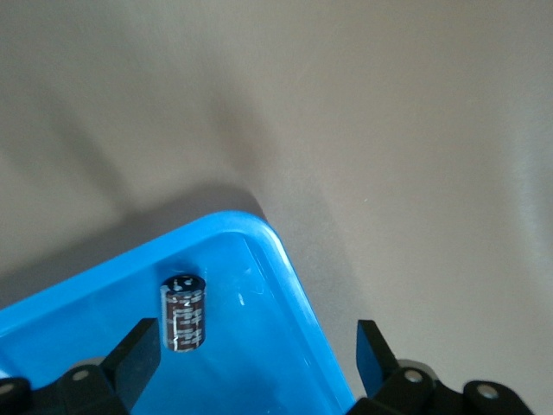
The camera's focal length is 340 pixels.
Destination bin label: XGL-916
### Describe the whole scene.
A bright blue plastic tray sits on a plain greyish-beige surface, with a small dark cylinder with pale printed markings inside it. Black gripper fingers reach in from the bottom edge, and soft shadows fall across the surface.

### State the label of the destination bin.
The destination bin label is XGL-916.

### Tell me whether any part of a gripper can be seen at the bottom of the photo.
Yes, black gripper parts are visible along the bottom edge.

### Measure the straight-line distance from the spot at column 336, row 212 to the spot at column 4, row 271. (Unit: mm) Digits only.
234

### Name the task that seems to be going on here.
Picking or placing a small part

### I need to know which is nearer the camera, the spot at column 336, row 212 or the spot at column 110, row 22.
spot at column 110, row 22

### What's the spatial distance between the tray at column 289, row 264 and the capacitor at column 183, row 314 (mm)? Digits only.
79

